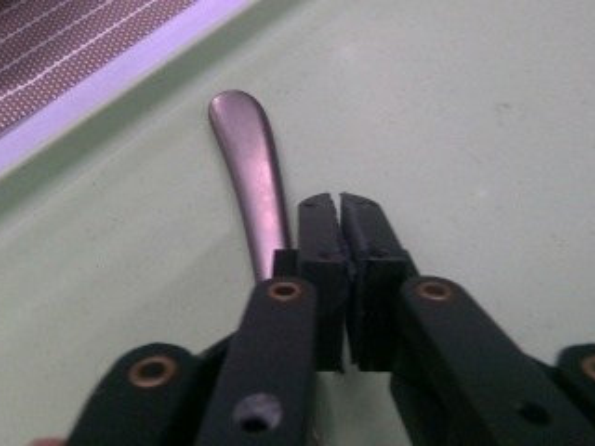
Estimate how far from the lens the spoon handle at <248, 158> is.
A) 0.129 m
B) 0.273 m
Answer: A
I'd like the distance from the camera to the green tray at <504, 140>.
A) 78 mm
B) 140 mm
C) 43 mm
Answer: B
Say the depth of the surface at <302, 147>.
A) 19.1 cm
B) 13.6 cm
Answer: B
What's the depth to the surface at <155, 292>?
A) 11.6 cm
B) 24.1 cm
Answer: A
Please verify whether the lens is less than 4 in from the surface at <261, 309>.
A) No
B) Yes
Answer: B
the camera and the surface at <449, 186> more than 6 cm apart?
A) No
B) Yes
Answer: B
